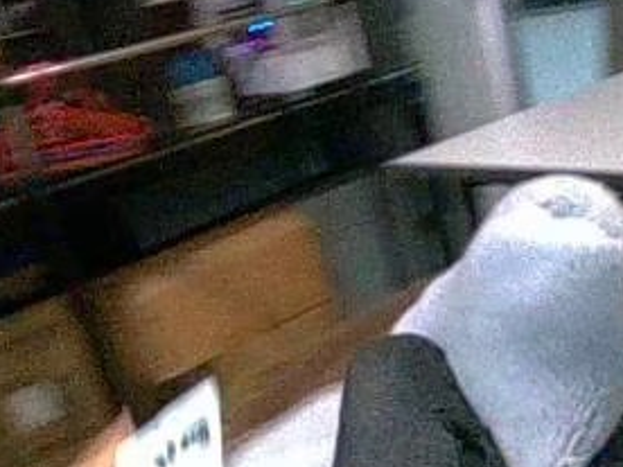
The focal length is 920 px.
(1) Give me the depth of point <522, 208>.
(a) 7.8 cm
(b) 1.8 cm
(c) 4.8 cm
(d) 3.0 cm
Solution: (a)
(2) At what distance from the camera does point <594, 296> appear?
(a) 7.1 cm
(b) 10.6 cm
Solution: (a)
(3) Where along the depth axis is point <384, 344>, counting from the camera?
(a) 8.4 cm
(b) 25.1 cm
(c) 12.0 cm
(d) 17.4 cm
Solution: (a)
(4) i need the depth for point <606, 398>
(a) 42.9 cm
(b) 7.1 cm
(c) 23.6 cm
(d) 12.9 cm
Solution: (b)
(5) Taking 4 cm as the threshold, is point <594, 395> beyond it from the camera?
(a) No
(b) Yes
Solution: (b)
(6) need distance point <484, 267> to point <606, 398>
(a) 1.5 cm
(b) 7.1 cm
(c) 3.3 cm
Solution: (a)
